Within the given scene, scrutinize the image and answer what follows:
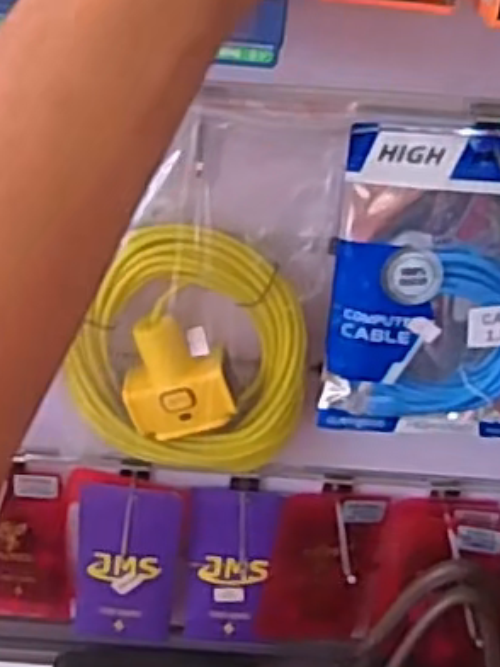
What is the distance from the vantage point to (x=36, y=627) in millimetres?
851

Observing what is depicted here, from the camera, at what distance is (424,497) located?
79.5cm

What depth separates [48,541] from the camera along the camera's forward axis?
809 millimetres

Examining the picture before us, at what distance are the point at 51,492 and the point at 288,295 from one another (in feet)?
0.865

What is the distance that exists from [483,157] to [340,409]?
0.206 m

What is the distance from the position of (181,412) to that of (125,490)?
108mm

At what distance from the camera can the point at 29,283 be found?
0.253 meters

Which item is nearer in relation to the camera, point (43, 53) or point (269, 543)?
point (43, 53)

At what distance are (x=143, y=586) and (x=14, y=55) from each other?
0.654 metres

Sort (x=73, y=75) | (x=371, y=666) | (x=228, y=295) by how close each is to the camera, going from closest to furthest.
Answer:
(x=73, y=75)
(x=228, y=295)
(x=371, y=666)

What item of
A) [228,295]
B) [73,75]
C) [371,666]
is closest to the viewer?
[73,75]

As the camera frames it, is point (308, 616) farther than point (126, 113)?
Yes

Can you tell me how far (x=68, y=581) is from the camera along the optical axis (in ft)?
2.742

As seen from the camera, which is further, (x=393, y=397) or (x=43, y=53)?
(x=393, y=397)

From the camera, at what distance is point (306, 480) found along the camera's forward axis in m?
0.787

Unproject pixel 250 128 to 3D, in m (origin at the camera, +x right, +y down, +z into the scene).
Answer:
(0.000, -0.130, 0.624)

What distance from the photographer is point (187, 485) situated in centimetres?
77.7

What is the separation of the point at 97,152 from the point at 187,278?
412 mm

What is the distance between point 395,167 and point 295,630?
0.433 metres

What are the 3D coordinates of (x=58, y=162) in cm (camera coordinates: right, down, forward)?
(-4.7, -4.1, 23.5)

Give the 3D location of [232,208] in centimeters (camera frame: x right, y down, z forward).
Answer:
(-1.2, -8.1, 63.6)

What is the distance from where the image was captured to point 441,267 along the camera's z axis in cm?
65.5

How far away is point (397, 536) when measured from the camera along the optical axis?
0.808 meters
